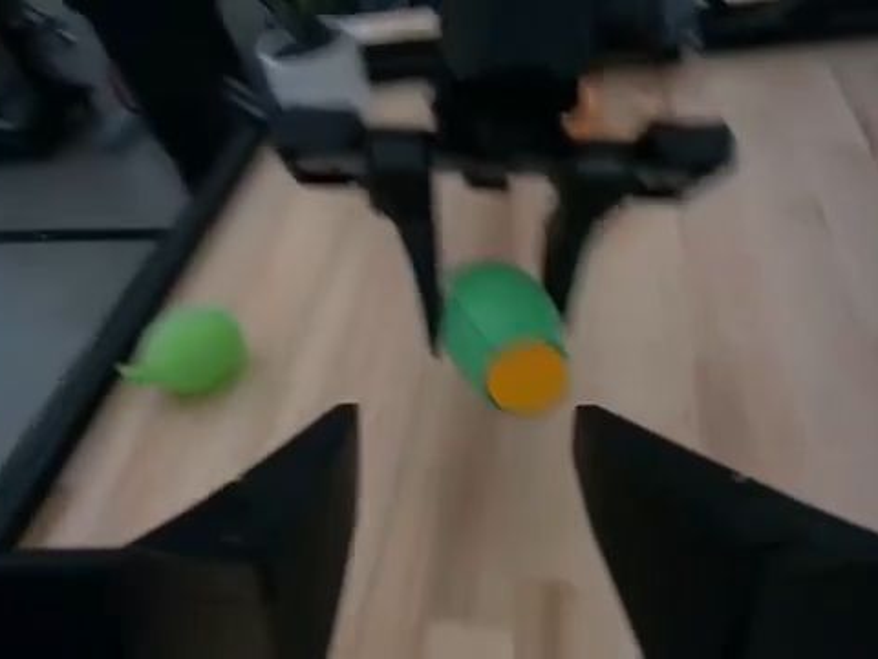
Operator: Where does the light green ball at pixel x=191, y=350 sit laterally compared with the fingertips? Tell me briefly.
Robot: Something like 0.157 m left.
Operator: What is the projected distance from the fingertips to the light green ball at pixel x=191, y=350 along the approach direction? Tell me briefly.
Robot: 0.259 m or so.
